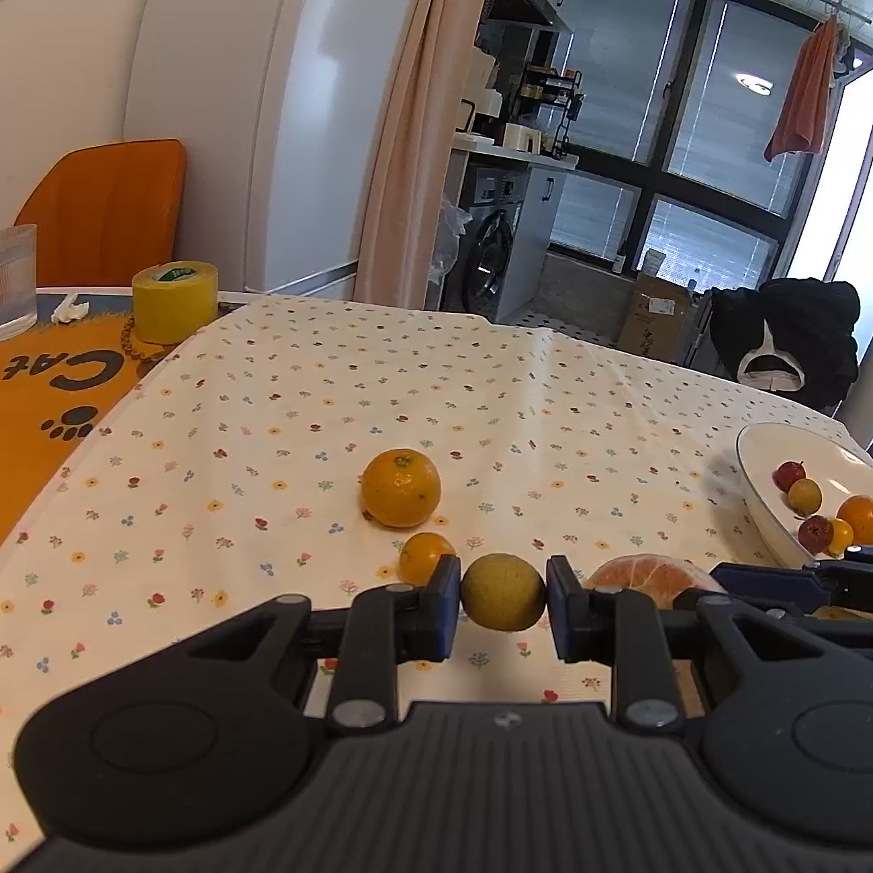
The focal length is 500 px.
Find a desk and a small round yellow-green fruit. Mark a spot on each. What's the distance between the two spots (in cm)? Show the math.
Desk: at (376, 375), depth ≈ 36.1 cm
Small round yellow-green fruit: at (501, 591), depth ≈ 13.1 cm
Offset across the image ≈ 13.3 cm
Depth offset = 36.1 − 13.1 = 23.0 cm
Straight-line distance = √(offset across the image² + depth offset²) = √(13.3² + 23.0²) = 26.6 cm
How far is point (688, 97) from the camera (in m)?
2.087
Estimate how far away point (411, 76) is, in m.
0.880
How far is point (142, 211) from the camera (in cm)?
66.1
